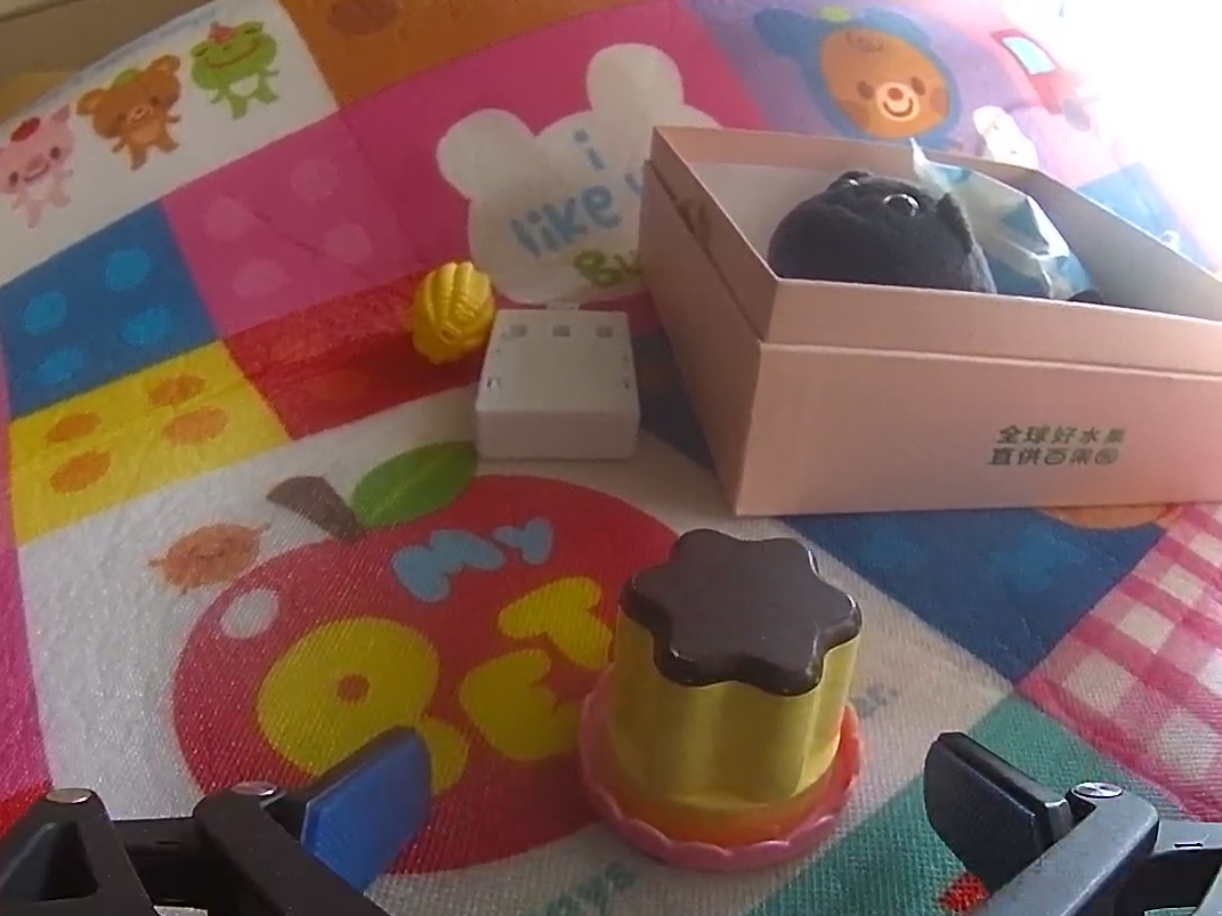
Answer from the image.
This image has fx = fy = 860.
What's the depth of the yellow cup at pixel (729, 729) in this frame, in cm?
13.6
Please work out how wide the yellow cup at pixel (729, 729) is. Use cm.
4.2
